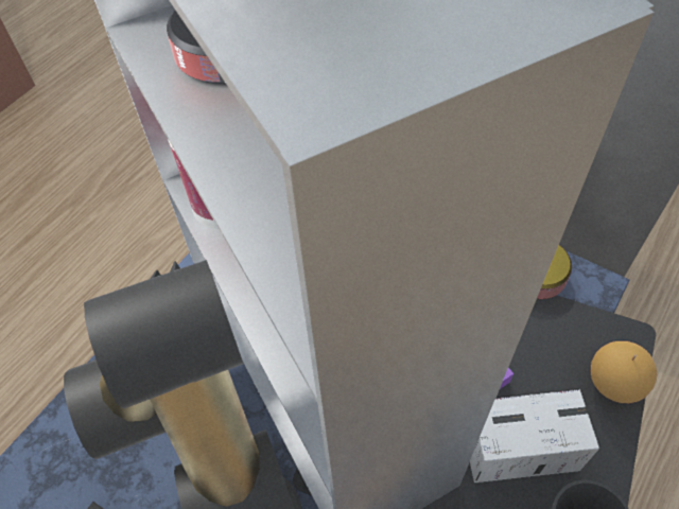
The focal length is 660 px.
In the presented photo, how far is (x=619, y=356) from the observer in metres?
0.781

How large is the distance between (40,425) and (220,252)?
1.141 ft

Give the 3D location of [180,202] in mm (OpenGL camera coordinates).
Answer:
(-179, 59, -746)

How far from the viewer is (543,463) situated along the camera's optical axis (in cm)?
73.3

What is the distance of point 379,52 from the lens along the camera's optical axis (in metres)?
0.244

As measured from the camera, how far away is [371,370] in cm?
37.5

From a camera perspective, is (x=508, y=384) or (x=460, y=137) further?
(x=508, y=384)

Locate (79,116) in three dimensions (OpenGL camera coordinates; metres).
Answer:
(-0.832, 0.443, -2.118)

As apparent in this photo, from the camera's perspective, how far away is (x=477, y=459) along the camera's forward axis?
0.735 metres

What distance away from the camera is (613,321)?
882mm

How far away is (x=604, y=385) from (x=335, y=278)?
61.6 centimetres

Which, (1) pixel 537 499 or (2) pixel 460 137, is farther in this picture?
(1) pixel 537 499

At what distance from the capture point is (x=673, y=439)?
1.463m

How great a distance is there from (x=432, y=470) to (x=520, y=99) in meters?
0.470

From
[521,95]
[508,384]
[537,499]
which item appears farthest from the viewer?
[508,384]

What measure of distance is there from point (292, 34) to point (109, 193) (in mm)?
1798

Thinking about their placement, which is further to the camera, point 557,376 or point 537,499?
point 557,376

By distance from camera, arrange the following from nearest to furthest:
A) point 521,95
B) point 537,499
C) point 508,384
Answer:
point 521,95
point 537,499
point 508,384

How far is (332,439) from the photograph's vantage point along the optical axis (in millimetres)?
427

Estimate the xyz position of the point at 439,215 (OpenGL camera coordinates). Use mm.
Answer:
(43, 17, -284)

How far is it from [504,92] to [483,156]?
3.2 cm

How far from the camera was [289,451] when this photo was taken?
31.31 inches

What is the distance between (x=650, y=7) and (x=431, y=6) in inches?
3.31
